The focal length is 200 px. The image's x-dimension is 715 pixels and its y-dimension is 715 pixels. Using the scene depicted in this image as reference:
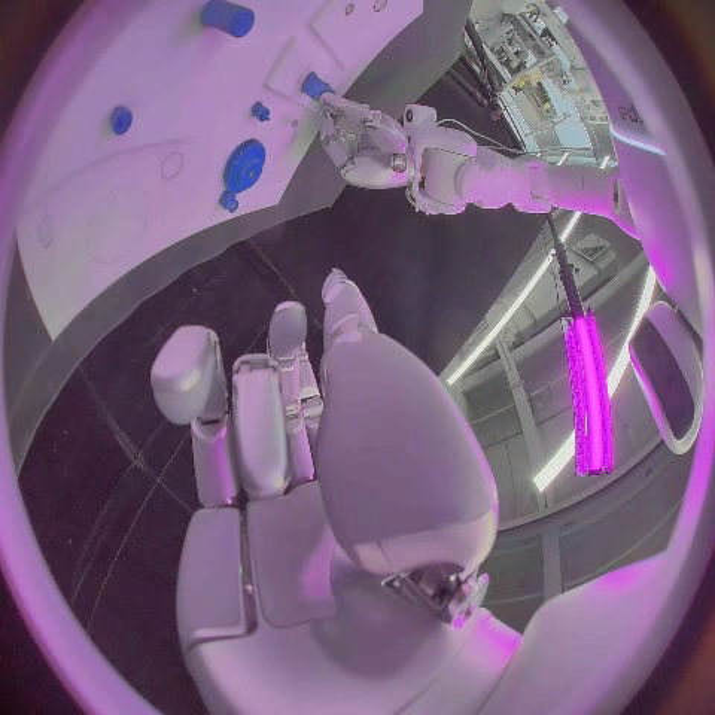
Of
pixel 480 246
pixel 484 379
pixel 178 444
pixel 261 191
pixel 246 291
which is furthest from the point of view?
pixel 484 379

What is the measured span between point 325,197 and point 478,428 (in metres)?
2.953

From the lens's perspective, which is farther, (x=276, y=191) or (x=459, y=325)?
(x=459, y=325)

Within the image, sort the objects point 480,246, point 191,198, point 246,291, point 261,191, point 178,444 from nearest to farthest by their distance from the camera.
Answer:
point 191,198, point 261,191, point 178,444, point 246,291, point 480,246

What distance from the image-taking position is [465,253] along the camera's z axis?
1076 millimetres

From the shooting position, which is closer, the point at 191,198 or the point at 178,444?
the point at 191,198

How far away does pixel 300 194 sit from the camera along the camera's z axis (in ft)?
1.393

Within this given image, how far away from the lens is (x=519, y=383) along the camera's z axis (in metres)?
1.939

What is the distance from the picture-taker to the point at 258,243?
0.750m

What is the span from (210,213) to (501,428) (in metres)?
3.170

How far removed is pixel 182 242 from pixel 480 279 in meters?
1.473

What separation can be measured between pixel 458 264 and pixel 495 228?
36.1 cm

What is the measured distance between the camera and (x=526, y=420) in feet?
5.559

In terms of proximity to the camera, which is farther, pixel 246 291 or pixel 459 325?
pixel 459 325

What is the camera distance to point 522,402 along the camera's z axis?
5.973 ft

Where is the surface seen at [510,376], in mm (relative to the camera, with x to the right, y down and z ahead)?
(2031, 195, 2089)

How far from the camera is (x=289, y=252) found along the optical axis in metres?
0.860

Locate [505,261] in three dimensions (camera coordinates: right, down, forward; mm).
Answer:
(1090, -541, 1108)

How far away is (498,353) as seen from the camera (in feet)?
8.001

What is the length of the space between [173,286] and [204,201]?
545 millimetres

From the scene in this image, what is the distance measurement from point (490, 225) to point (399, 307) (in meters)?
0.771

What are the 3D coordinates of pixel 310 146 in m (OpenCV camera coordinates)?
(-0.074, -0.309, 0.287)

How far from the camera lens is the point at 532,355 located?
7.154 feet
